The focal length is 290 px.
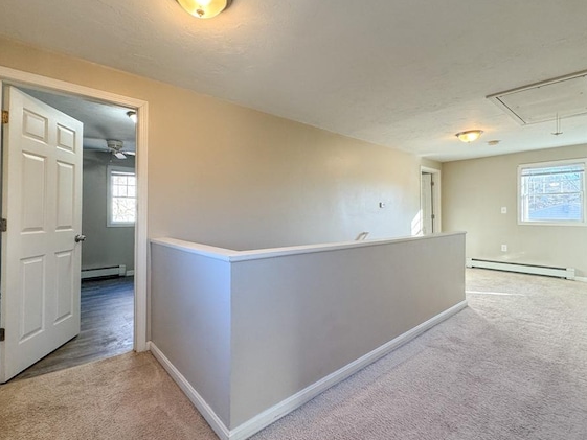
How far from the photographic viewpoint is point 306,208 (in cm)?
361

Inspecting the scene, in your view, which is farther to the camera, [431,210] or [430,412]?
[431,210]

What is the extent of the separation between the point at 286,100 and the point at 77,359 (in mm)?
2874

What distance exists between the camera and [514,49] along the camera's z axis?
6.46ft

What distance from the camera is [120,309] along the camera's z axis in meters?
3.39

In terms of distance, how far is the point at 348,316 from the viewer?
2.01 metres

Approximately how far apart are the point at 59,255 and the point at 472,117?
445 centimetres

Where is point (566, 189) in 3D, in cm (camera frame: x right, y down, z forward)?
(466, -52, 493)

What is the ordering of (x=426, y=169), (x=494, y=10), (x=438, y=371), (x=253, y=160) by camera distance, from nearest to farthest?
1. (x=494, y=10)
2. (x=438, y=371)
3. (x=253, y=160)
4. (x=426, y=169)

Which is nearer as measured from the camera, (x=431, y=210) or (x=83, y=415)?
(x=83, y=415)

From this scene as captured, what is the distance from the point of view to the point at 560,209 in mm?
5008

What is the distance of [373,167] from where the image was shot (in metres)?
4.61

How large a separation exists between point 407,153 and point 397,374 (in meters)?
4.26

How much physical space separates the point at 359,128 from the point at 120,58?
2.76 meters

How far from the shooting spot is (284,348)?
163 cm

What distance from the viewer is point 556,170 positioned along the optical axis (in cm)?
502

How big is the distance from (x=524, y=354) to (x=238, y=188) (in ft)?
9.37

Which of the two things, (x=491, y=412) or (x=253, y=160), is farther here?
(x=253, y=160)

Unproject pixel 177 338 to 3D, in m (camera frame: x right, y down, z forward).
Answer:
(-0.78, 0.79, 1.93)

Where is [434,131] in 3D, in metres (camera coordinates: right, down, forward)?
(1.94, -1.23, 3.94)

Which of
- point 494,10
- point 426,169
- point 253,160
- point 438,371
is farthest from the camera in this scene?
point 426,169

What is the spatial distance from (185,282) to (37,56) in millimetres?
1818

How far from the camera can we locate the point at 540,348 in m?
2.46
